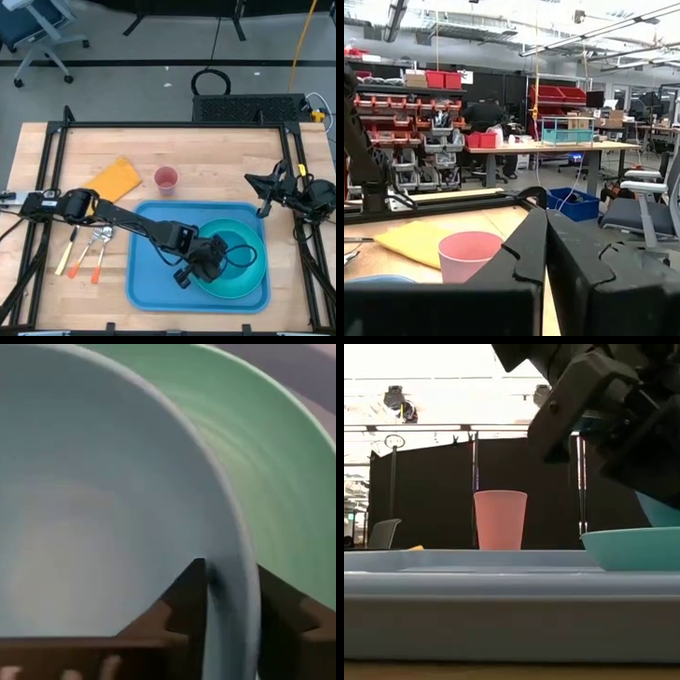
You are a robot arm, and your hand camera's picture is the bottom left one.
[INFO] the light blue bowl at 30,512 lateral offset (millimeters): 80 left
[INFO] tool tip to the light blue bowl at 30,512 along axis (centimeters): 2.6
